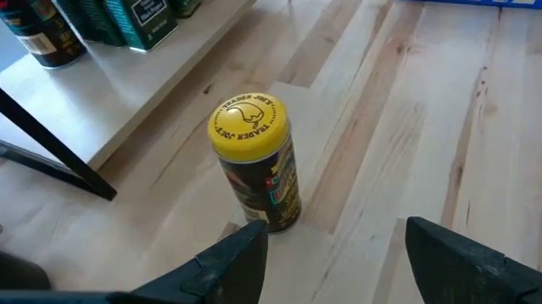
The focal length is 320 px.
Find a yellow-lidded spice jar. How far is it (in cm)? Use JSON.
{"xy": [249, 132], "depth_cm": 17.7}
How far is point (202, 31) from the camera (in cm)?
36.8
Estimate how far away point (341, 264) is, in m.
0.243
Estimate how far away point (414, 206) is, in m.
0.267
